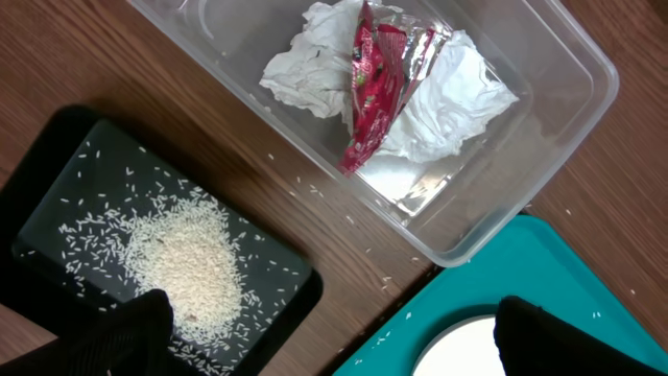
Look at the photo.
The depth at pixel <264, 89> is 0.31 metres.
When the black tray located at <63, 168> and pixel <353, 342> are compared by camera distance, the farther is pixel <353, 342>.
For the crumpled white napkin located at <449, 104> versus pixel <365, 354>, the deeper object is pixel <365, 354>.
Between the crumpled white napkin located at <449, 104> and the black tray located at <63, 168>, the distance is 0.36 metres.
The distance between the lens and the rice grains located at <189, 262> is 0.33 metres.
